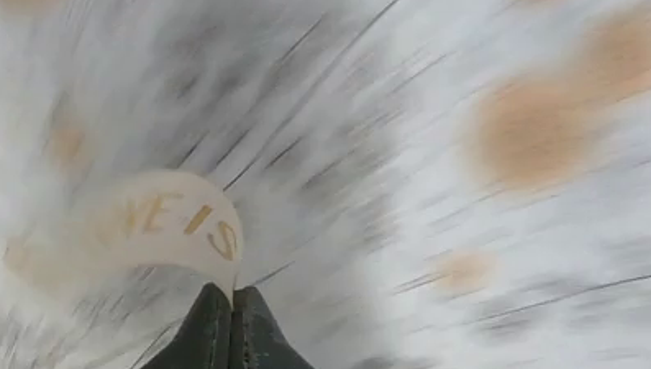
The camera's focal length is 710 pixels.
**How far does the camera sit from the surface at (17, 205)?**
Approx. 23.4 cm

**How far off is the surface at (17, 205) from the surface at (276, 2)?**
Approx. 11.2 cm

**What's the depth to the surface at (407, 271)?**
Approx. 24.6 cm

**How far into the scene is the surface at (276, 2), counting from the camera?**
Approx. 23.6 cm

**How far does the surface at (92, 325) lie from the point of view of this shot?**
Approx. 23.9 cm

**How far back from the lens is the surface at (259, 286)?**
Approx. 24.2 cm

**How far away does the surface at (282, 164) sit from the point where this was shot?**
Approx. 23.9 cm

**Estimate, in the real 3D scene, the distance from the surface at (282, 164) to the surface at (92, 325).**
Approx. 8.7 cm

